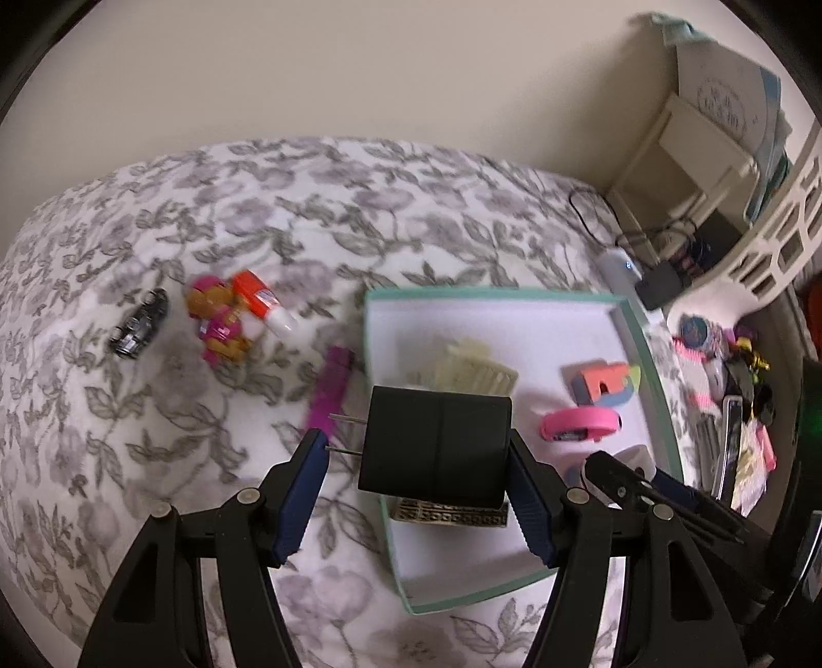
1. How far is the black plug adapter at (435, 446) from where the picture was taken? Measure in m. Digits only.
0.102
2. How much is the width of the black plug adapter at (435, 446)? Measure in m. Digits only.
0.049
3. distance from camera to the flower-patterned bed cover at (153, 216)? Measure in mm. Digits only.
271
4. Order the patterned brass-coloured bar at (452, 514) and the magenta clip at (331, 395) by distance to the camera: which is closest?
patterned brass-coloured bar
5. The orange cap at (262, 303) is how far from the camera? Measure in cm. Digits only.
22.6
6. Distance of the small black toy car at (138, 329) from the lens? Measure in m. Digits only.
0.190
